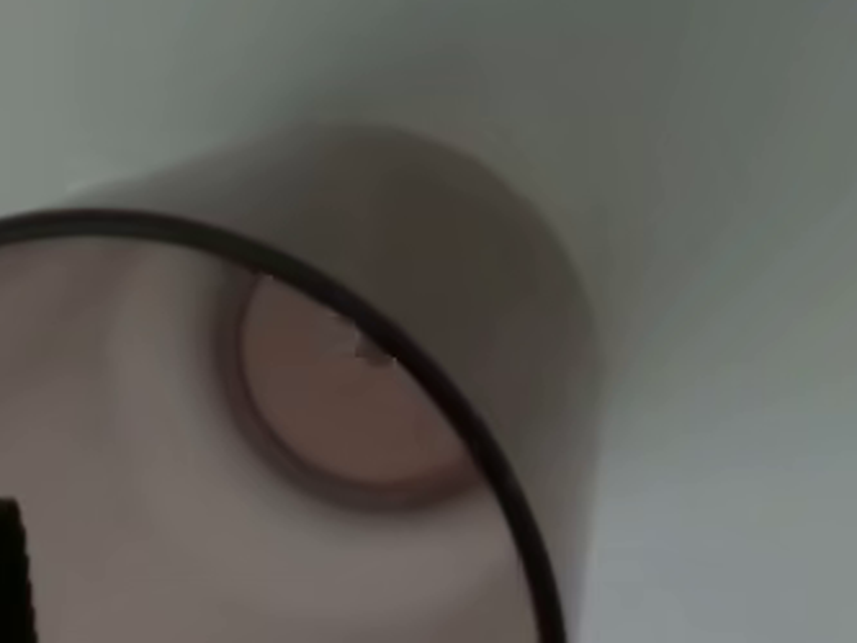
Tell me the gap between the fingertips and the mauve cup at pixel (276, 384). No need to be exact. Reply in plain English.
Straight-line range from the fingertips to the mauve cup: 4 inches.
